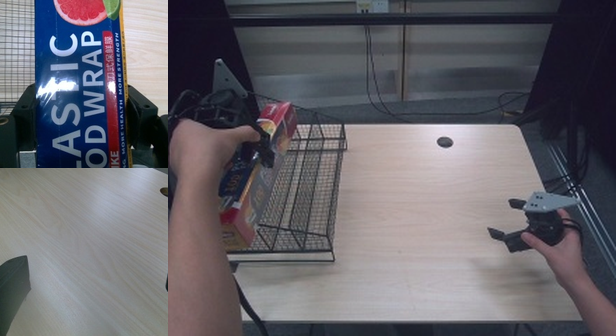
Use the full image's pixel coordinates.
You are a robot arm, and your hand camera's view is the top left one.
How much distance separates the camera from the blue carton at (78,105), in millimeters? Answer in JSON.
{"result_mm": 79}
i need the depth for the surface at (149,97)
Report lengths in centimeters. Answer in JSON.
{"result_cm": 43.4}
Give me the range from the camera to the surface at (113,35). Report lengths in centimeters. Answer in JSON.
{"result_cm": 8.3}
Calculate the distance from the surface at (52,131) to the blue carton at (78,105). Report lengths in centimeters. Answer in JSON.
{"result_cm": 2.0}
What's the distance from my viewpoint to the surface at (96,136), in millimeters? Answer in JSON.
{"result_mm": 79}
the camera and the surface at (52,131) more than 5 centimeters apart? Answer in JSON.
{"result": true}
